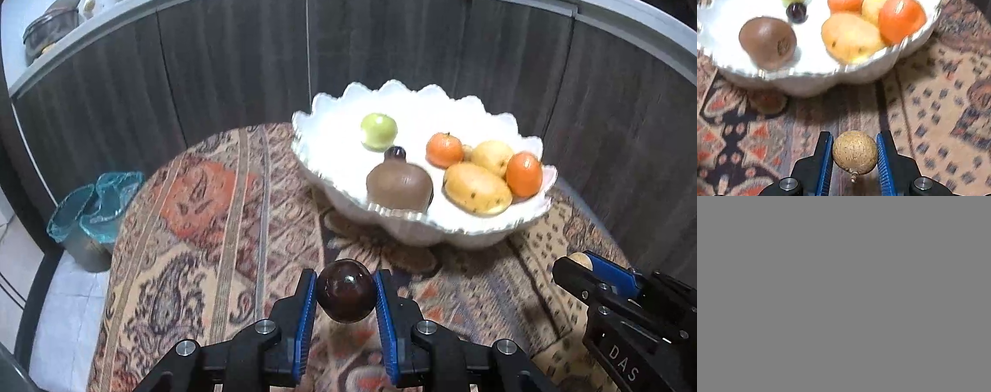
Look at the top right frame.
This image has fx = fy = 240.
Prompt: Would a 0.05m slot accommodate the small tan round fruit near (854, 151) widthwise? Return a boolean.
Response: true

